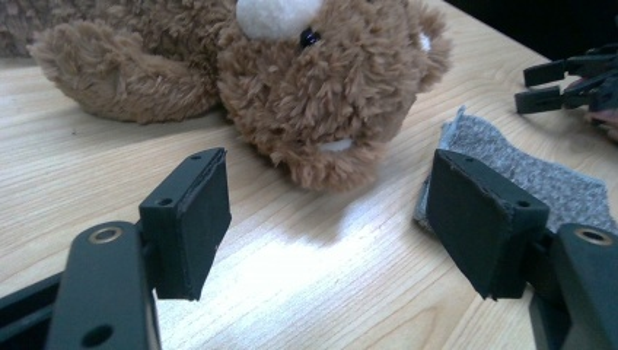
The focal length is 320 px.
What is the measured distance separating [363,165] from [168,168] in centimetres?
11.8

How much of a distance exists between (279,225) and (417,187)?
0.107 m

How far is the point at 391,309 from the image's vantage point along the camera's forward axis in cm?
16.2

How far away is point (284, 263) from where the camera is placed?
16.8 cm

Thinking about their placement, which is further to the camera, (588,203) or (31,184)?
(588,203)

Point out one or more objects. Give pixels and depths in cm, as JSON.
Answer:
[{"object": "cloth", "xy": [525, 175], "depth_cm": 25.8}]

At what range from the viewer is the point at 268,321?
5.77 inches

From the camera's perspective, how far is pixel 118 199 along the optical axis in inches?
6.75

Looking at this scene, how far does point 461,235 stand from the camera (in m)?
0.086

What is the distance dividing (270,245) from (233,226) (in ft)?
0.075

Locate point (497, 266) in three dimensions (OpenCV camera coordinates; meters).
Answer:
(0.044, 0.021, 0.073)

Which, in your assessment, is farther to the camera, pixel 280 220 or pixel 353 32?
pixel 280 220

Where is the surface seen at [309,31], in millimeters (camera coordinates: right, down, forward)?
(1, -73, 160)

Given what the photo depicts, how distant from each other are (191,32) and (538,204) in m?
0.205

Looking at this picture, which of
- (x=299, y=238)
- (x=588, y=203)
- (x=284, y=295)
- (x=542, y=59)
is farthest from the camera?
(x=542, y=59)

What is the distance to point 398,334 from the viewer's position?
6.10 inches

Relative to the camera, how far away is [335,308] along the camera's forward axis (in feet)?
0.516

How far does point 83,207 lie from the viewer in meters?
0.164
